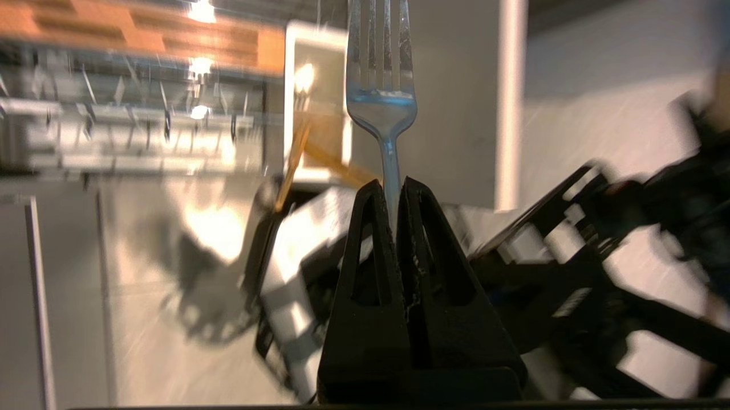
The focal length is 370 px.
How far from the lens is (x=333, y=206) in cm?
76.2

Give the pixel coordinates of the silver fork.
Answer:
(379, 85)

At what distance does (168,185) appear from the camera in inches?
35.38
